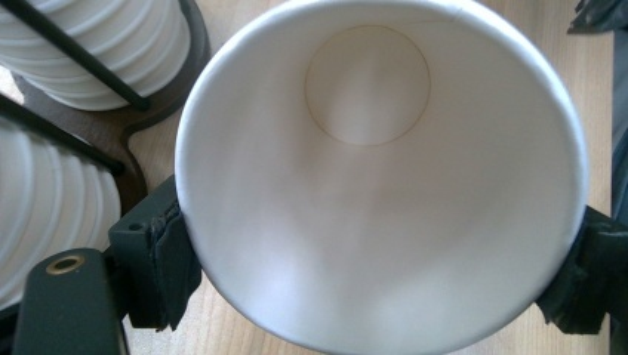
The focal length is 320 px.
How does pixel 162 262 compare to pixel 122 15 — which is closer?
pixel 162 262

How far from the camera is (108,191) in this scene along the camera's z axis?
15.5 centimetres

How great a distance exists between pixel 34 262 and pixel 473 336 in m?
0.15

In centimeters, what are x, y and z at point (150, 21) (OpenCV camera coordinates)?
(-7.4, -7.1, 14.5)

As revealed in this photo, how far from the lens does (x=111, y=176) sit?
0.532 feet

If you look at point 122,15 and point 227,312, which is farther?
point 227,312

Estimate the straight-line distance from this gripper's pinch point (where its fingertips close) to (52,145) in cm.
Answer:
11.2

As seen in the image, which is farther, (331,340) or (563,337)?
(563,337)

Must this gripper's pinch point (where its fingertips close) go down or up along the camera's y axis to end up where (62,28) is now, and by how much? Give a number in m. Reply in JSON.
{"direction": "up", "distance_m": 0.056}

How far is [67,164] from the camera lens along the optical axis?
0.426 ft

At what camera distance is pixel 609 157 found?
20.3 cm

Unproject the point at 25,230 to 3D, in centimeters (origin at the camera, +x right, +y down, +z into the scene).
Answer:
(-9.7, 1.8, 10.8)

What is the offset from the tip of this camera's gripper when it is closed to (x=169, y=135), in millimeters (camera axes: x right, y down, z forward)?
(-94, -27, 74)

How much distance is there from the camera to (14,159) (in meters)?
0.10

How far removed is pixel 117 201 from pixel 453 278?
156 millimetres

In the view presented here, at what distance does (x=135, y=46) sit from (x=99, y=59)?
17 mm

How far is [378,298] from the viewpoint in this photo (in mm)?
87

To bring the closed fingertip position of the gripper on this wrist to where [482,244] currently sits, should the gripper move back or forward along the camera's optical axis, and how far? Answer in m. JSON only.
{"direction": "back", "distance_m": 0.033}

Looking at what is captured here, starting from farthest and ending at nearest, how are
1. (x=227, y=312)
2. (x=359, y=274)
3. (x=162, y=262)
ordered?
(x=227, y=312) > (x=359, y=274) > (x=162, y=262)

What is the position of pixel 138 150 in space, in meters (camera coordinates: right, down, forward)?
(-0.100, -0.016, 0.182)

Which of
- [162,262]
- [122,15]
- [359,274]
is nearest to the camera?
[162,262]

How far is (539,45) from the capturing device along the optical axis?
0.714 feet

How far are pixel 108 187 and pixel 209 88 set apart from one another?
0.12 meters

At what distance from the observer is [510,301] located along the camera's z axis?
72mm

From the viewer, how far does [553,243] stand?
0.216 ft

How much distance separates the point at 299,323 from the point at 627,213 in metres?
0.23
